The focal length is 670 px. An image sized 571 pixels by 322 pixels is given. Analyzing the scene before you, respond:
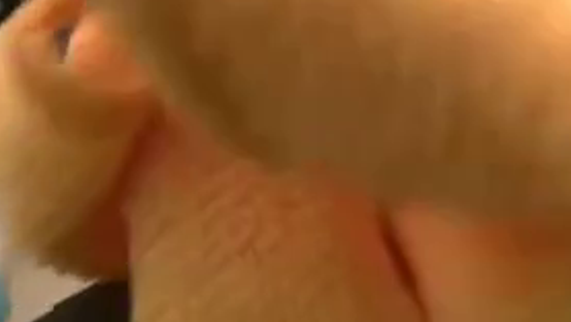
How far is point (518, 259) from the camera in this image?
2.34 inches

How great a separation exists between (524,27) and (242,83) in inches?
0.93

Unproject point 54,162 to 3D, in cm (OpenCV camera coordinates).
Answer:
(-2.5, 0.0, 7.4)

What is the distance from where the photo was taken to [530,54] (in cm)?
5.1

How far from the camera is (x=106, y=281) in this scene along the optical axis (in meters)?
0.08

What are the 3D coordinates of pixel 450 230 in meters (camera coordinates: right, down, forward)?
(0.016, 0.007, 0.063)

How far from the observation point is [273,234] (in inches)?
2.67

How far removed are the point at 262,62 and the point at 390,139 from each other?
0.041ft

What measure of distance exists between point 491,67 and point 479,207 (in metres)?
0.01

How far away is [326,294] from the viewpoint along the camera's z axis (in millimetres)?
67

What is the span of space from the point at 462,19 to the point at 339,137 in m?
0.01

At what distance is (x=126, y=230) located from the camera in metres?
0.08

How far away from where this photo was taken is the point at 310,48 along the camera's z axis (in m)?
0.05

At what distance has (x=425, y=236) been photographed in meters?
0.07

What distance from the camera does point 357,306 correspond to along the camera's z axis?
0.07 metres

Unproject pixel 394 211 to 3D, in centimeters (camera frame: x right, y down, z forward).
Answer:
(1.1, 0.5, 6.7)
